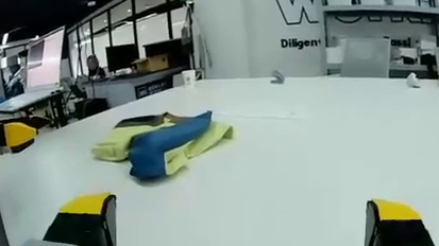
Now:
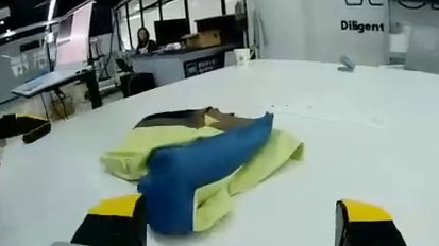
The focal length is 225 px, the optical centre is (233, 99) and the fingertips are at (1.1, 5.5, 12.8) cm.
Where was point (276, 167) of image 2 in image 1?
[214, 142]
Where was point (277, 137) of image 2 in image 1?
[215, 125]
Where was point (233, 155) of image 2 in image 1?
[186, 133]
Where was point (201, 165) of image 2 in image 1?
[167, 139]
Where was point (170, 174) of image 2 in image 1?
[147, 145]
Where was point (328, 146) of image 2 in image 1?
[252, 131]
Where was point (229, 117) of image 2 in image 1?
[180, 118]
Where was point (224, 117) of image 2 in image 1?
[177, 118]
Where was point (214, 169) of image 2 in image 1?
[175, 140]
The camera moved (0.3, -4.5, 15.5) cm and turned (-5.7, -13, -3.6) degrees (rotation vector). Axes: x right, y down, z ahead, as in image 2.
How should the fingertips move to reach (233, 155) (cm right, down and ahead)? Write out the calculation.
Same point in image 1: (186, 133)
Lens distortion: small
Corrected for the turn = (186, 133) rotated by (5.7, 13, 3.6) degrees = (237, 108)
Shift in y = 108 - 155 = -47 px
Pixels from centre = 108 - 99 = 9 px
Depth = (focal length * move down - pixels from centre * move ahead) / shift = (225 * (-4.5) - 9 * 15.5) / (-47) = (-1012.5 - 139.5) / (-47) = -1152 / (-47) = 24.5 cm
Right of the camera = (x - centre x) * depth / focal length = (233 - 233) * 24.5 / 225 = 0.0 cm
Down from the camera = (y - centre y) * depth / focal length = (155 - 99) * 24.5 / 225 = 6.1 cm
From the fingertips = (right, down, depth) - fingertips = (0.0, 6.1, 24.5) - (1.1, 5.5, 12.8) = (-1.1, 0.6, 11.7) cm
Is that point where the fingertips would close? no
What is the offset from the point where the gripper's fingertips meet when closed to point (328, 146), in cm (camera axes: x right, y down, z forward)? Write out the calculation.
Same point in image 1: (252, 131)
Lens distortion: too large to triangulate
Depth ~ 31.1 cm
Right of the camera ~ 14.3 cm
Down from the camera ~ 7.1 cm
From the fingertips = (right, down, depth) - fingertips = (14.3, 7.1, 31.1) - (1.1, 5.5, 12.8) = (13.2, 1.6, 18.3) cm
Is that point where the fingertips would close? no
